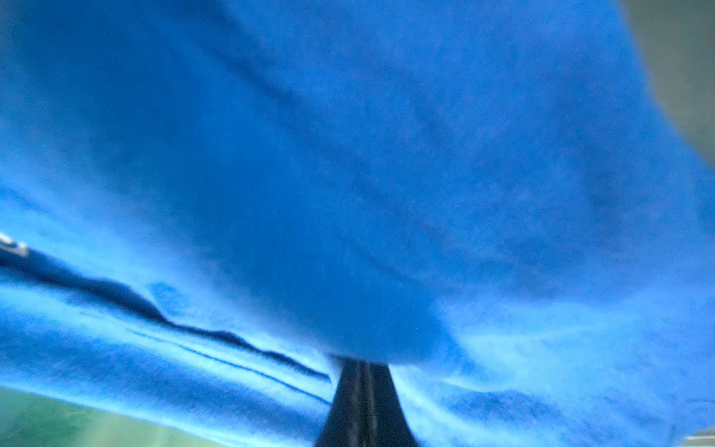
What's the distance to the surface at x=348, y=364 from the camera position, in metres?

0.081

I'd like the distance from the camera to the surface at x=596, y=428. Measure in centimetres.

9.8

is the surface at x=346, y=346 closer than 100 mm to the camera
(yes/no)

yes

